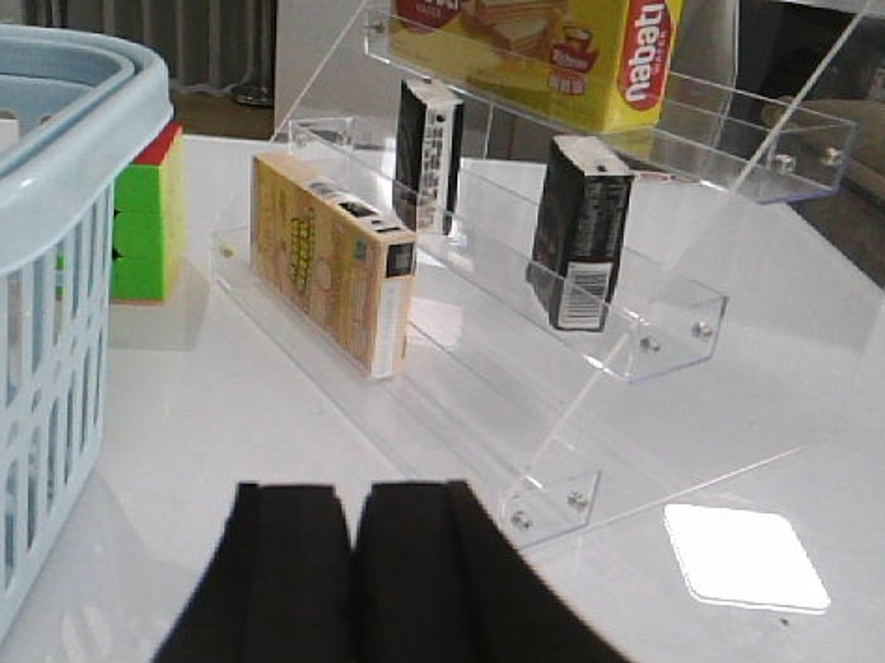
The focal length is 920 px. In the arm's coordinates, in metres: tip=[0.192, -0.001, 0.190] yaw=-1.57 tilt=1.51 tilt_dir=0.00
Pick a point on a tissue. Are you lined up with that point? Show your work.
Tissue: at (577, 234)
Spot straight below the gripper: below the picture
Error right in the picture ~ 0.098 m
Error up in the picture ~ 0.268 m
Picture right, in the arm's axes = (cos(yaw), sin(yaw)) = (cos(-1.57), sin(-1.57)) = (0.001, -1.000)
Picture up, in the arm's axes = (-sin(yaw), cos(yaw)) = (1.000, 0.001)
Move = error right * picture right + error up * picture up = 0.098 * (0.001, -1.000) + 0.268 * (1.000, 0.001) = (0.268, -0.098) m
Target = tip + move = (0.192, -0.001) + (0.268, -0.098) = (0.460, -0.099) m
Distance to move = sqrt(0.268**2 + (-0.098)**2) = 0.285 m
Lined up (within 0.02 m)? 0.285 >= 0.02, so no
